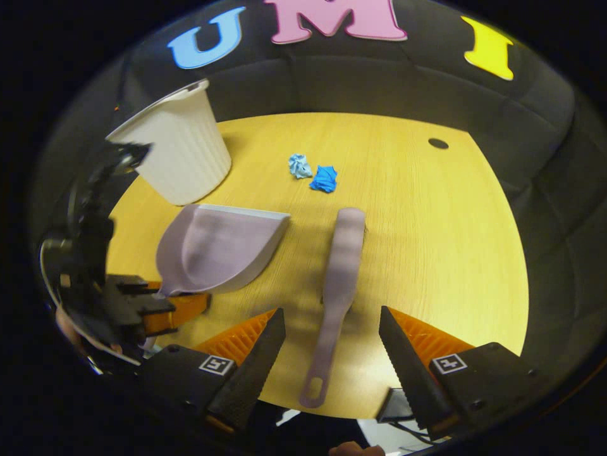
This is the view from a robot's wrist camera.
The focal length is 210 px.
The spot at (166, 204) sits 388 mm from the camera.
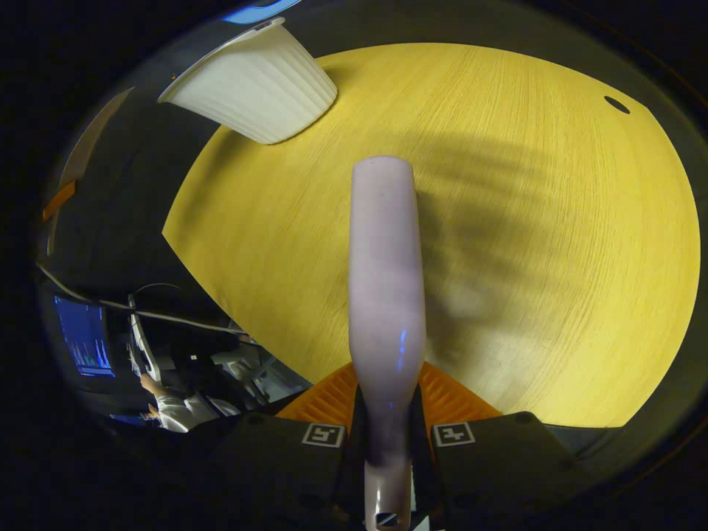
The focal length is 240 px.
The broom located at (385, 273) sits 99 mm from the camera.
